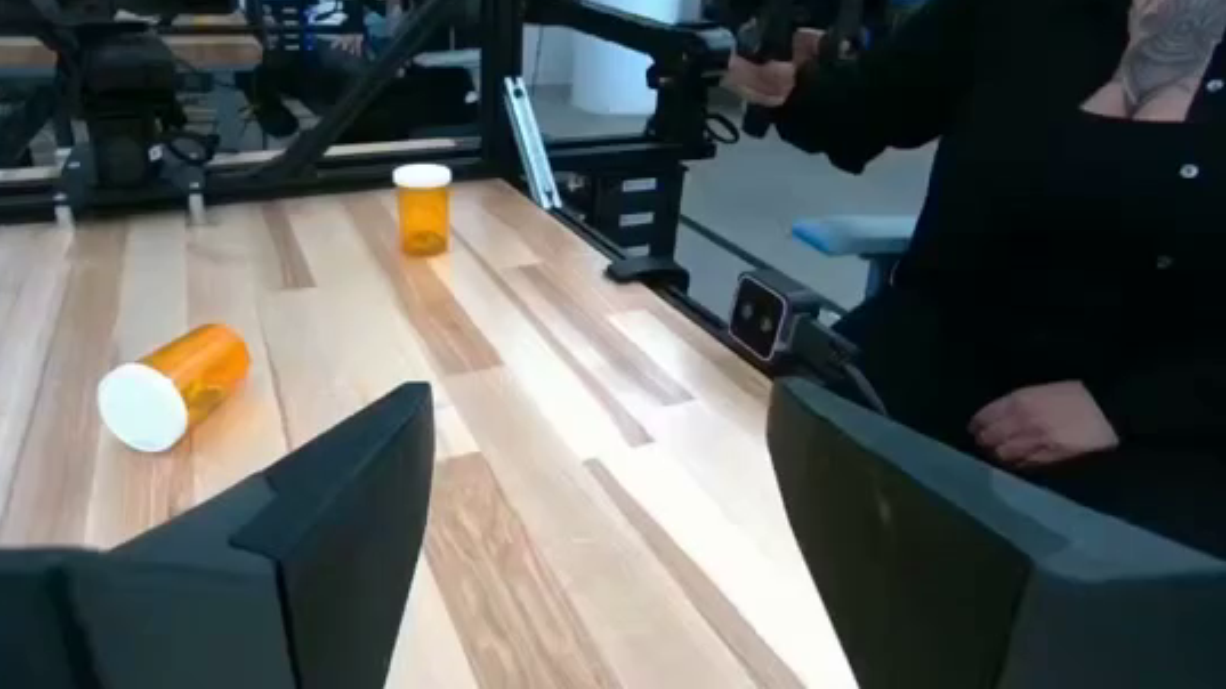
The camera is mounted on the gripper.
How broad is the white cap at pixel (142, 407)? ~46 millimeters.
